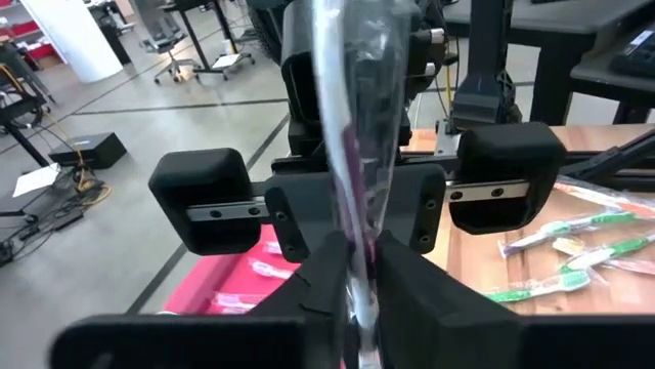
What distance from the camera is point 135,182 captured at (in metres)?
2.613

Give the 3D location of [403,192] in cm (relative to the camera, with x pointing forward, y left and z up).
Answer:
(14.1, -3.1, -0.2)

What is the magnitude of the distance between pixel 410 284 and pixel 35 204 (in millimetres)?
3479

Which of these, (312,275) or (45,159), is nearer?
(312,275)

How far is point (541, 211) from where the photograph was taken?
470mm

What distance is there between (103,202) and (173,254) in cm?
106.5

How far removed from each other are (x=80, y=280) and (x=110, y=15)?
5.005m

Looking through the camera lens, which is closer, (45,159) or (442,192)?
(442,192)

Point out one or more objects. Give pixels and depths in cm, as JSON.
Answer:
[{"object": "toothbrush", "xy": [352, 154], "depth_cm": 9.9}]

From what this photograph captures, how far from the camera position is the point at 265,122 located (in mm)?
2924

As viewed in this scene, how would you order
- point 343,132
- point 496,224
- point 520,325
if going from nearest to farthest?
point 520,325 → point 343,132 → point 496,224

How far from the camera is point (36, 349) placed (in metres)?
1.589

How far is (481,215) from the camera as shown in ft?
0.604

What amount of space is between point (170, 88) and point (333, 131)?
4.801 metres

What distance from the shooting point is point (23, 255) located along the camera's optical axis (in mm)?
2208

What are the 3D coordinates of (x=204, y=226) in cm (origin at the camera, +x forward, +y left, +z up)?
(18.2, 7.0, -2.1)

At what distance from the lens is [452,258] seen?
17.60 inches

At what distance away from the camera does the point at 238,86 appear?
374.6 centimetres
